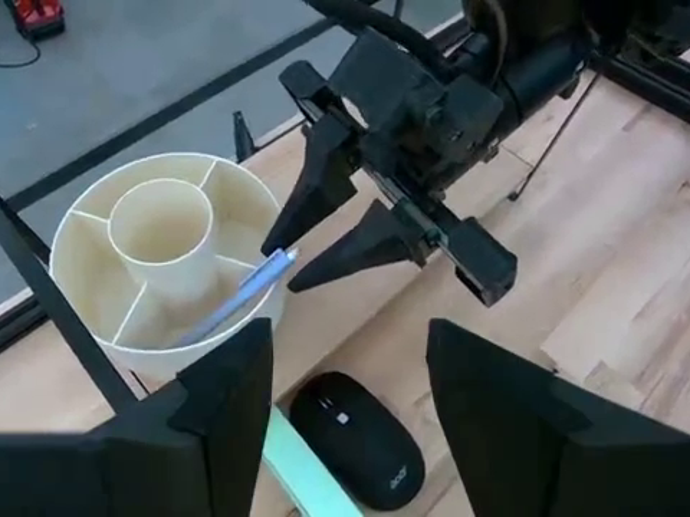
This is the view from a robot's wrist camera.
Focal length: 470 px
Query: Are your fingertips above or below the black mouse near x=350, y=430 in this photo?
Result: In the photo, the fingertips are above the black mouse near x=350, y=430.
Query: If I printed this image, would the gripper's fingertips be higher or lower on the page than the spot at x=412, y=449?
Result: The gripper's fingertips are higher in the image.
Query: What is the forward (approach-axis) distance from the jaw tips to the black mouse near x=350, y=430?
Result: About 7.8 in, forward only.
